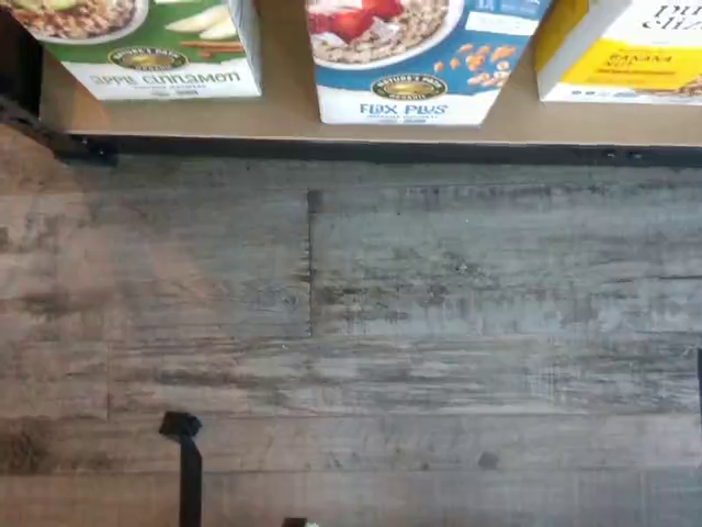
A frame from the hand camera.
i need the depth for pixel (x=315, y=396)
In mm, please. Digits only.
584
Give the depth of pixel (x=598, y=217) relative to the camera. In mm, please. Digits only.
593
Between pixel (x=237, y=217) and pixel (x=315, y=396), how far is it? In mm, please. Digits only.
174
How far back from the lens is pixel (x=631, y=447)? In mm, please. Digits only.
582
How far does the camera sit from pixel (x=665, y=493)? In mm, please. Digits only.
580
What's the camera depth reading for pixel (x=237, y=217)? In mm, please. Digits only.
591
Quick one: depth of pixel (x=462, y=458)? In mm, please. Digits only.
582
